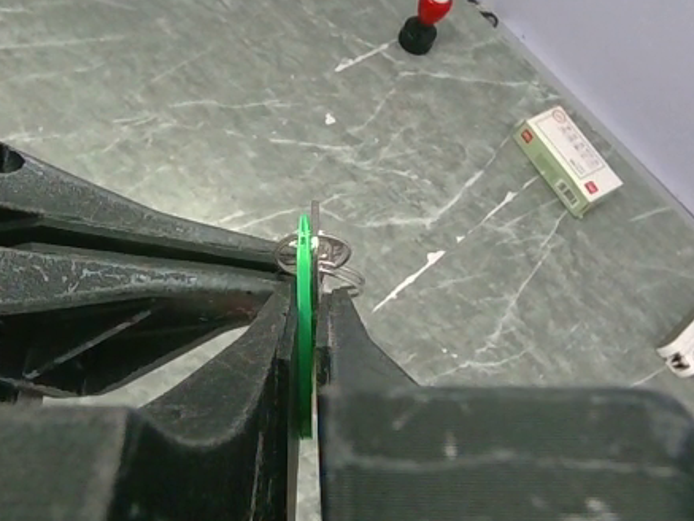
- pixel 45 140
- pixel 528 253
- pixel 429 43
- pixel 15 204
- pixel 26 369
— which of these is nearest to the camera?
pixel 15 204

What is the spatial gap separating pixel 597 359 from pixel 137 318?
0.547m

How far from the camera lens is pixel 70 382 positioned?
0.602ft

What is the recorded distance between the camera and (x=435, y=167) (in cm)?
65.3

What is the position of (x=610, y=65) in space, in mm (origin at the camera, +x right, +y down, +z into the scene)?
(306, -226, 711)

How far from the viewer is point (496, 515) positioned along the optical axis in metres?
0.031

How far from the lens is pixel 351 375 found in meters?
0.089

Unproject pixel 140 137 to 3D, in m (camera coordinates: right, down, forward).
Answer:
(-0.195, -0.116, 0.581)

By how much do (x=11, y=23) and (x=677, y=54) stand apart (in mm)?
681

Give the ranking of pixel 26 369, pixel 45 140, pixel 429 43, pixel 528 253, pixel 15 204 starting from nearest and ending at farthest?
1. pixel 15 204
2. pixel 26 369
3. pixel 45 140
4. pixel 528 253
5. pixel 429 43

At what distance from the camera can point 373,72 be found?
67.9cm

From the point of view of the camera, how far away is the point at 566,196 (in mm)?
664

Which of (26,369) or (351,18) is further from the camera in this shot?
(351,18)

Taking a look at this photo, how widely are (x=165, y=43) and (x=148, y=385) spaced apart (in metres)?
0.347

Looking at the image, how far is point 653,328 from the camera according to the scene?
64.5 centimetres

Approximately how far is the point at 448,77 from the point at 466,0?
0.132 m

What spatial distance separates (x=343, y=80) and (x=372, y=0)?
0.130 m

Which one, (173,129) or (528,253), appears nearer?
(173,129)

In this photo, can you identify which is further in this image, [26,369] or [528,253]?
[528,253]

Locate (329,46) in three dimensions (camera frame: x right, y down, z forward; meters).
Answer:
(-0.019, -0.237, 0.678)

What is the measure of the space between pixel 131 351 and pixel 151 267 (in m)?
0.041

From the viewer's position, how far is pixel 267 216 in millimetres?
583

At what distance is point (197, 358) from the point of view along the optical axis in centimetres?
51.8
